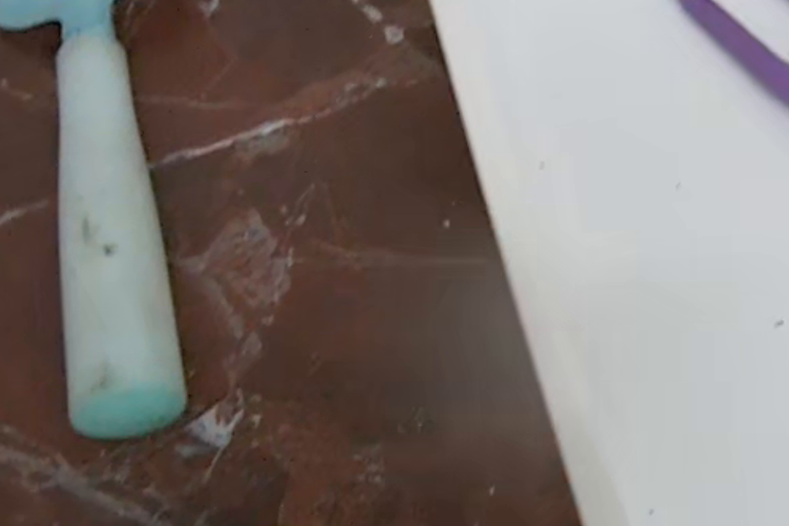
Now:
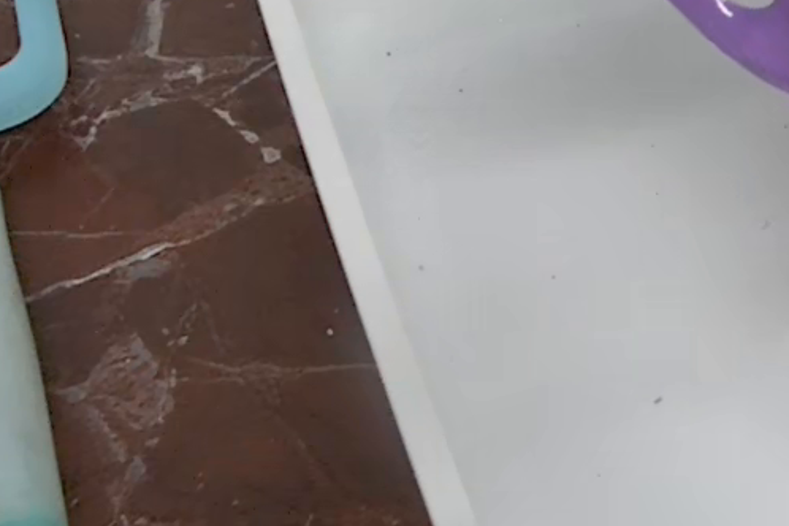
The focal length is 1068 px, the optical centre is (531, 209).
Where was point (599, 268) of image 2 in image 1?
[726, 180]
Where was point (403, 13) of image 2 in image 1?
out of view
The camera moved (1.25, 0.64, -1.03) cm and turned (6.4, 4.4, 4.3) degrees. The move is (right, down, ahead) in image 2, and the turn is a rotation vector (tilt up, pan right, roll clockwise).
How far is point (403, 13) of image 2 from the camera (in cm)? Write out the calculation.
In image 1: out of view, so can't triangulate
Depth by eye ≈ 34.8 cm
